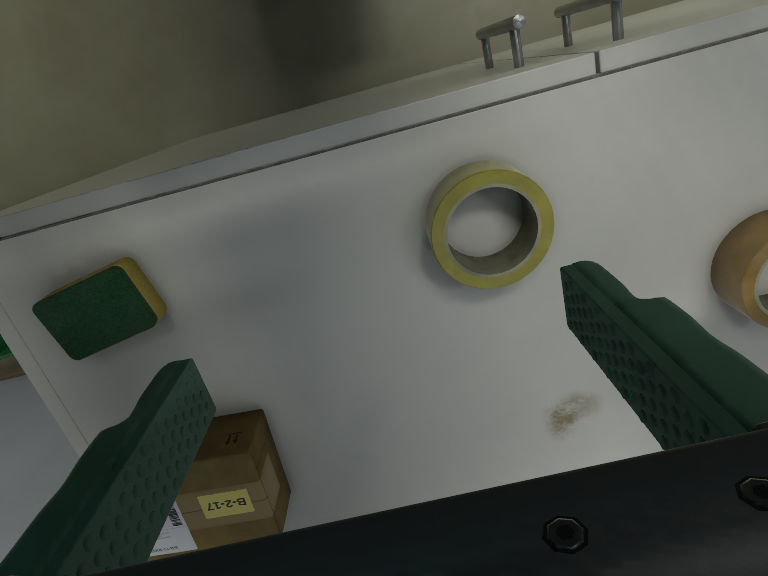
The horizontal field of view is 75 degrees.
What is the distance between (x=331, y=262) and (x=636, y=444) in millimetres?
404

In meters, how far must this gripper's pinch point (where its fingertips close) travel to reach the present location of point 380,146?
0.316

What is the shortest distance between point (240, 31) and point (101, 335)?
0.887m

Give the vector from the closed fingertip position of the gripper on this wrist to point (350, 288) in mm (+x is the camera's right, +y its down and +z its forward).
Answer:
(-31, -16, 336)

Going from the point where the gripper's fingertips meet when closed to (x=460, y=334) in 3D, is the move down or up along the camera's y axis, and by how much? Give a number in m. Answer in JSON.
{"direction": "down", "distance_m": 0.031}

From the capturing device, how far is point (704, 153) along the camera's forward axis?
446 millimetres

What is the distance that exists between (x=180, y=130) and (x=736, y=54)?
1105 mm

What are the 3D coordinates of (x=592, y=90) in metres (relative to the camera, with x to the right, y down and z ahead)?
(0.175, -0.166, 0.423)

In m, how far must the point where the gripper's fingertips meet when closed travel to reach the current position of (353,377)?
0.385

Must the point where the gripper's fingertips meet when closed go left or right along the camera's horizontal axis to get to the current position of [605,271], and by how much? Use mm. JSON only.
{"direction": "right", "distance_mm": 60}

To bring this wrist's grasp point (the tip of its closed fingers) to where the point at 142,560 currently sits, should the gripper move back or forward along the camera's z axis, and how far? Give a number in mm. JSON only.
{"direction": "back", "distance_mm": 44}

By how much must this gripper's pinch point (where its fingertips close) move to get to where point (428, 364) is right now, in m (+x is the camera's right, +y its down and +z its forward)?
(0.048, 0.063, 0.372)

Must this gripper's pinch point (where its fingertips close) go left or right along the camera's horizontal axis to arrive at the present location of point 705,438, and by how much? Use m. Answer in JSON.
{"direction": "right", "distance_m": 0.054}

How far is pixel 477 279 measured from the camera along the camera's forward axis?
43.8 cm

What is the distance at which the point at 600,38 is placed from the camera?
0.565 m

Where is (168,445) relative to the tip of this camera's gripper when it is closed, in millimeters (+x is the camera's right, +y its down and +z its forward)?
(-53, 24, -23)

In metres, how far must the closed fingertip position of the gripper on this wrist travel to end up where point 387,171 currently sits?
0.316

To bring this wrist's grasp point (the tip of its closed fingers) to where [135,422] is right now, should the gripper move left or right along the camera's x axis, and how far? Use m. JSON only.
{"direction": "left", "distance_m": 0.060}

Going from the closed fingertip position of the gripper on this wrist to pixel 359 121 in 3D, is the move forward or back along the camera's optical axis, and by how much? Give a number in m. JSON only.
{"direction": "forward", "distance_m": 0.278}

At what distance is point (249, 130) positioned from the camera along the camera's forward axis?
745 millimetres
